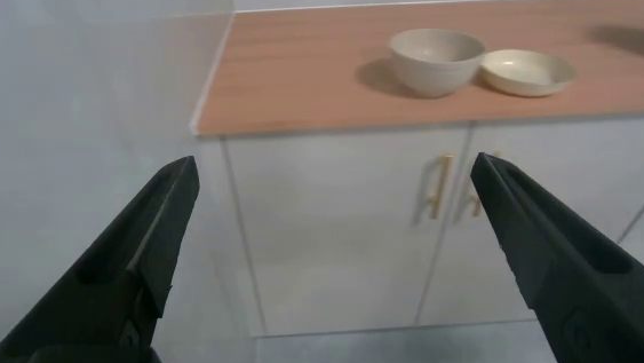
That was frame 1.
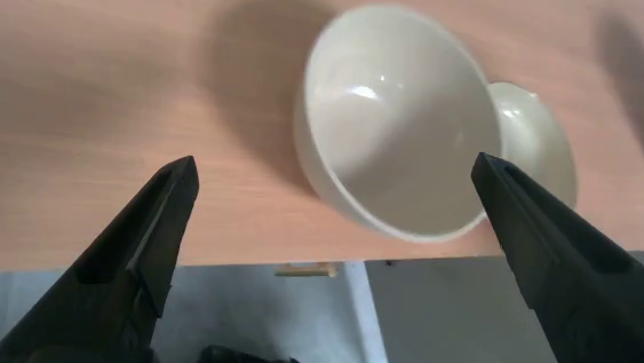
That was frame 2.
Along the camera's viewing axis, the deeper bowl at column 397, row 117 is 282 mm out.
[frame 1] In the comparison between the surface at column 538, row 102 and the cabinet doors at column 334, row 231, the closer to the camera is the surface at column 538, row 102.
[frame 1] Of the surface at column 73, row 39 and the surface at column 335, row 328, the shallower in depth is the surface at column 73, row 39.
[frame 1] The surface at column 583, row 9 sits 977 mm from the camera.
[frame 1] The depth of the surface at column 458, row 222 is 731 mm.
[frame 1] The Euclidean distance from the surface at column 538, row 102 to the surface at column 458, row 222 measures 262 mm.
